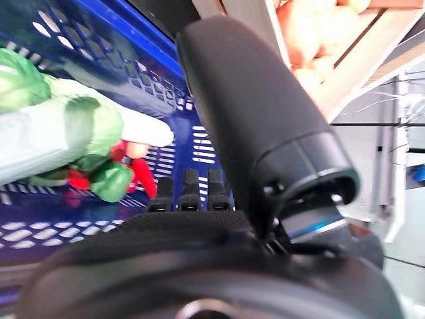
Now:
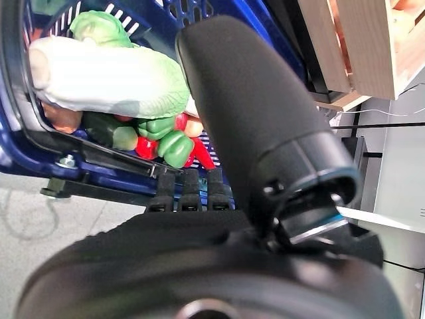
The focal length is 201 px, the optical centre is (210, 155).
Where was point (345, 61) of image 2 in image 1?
hidden
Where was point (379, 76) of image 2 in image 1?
hidden
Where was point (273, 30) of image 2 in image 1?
hidden
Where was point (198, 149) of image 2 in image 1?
[138, 177]
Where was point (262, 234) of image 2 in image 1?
on the gripper
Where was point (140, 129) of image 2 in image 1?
[68, 164]
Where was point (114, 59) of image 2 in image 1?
[0, 140]
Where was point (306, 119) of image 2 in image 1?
on the gripper
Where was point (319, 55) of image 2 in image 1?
hidden
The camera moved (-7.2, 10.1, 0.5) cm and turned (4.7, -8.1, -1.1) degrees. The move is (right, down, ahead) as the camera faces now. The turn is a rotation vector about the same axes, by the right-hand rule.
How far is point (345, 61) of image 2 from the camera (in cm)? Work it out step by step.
Same point in image 1: hidden, so can't triangulate
Estimated depth ≈ 33.6 cm
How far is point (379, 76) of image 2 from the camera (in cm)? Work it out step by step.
Same point in image 1: hidden, so can't triangulate
Estimated depth ≈ 30.0 cm
